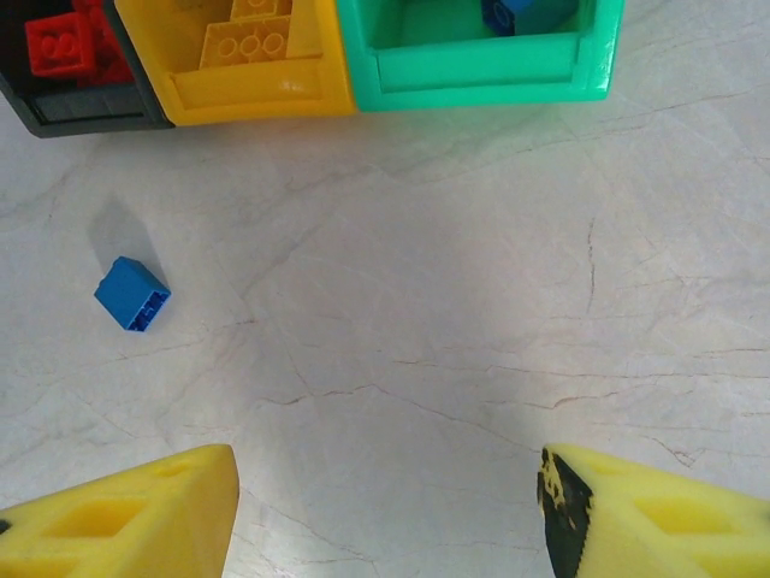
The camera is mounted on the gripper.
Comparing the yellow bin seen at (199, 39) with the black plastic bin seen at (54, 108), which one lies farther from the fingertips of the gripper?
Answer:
the black plastic bin
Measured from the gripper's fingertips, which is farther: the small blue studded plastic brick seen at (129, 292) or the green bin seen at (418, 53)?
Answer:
the small blue studded plastic brick
